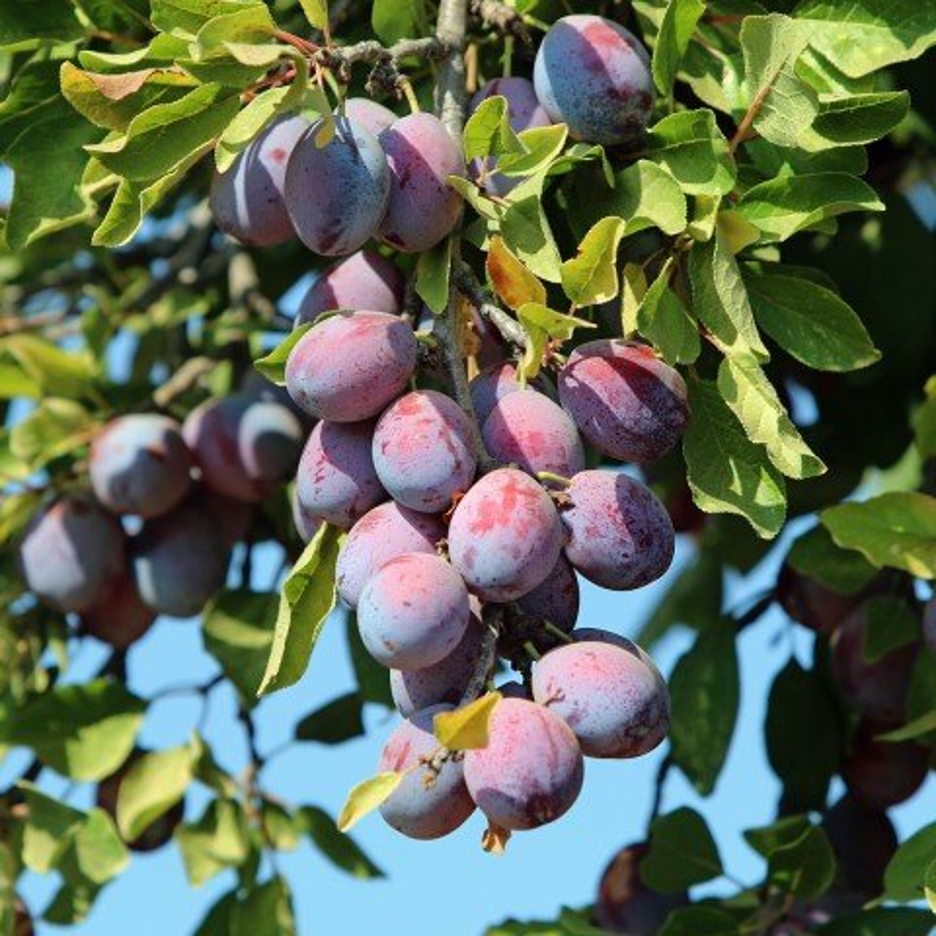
[request] If I drew a straight line from the pink-blushed plum near [422, 782] to the plum near [338, 188], how long would it be? Answer in a sentence.
[reply] They're about 18 centimeters apart.
[request] Need the farther of the spot at [911, 753] and the spot at [387, 156] from the camera. Tell me briefly.
[reply] Looks like the spot at [911, 753].
[request] What distance separates the plum near [338, 188] from the camera? Tell me briefly.
[reply] About 91 centimeters from the camera.
[request] Please tell me the depth of the plum cluster near [484, 546] as seen from the camera. Answer in a sentence.
[reply] I'd say 86 centimeters.
[request] How far away from the viewer does the pink-blushed plum near [422, 782] sit? Tell me briefly.
[reply] 86 centimeters.
[request] Compared with the spot at [420, 786], is the spot at [49, 139] farther from the camera?
[reply] Yep.
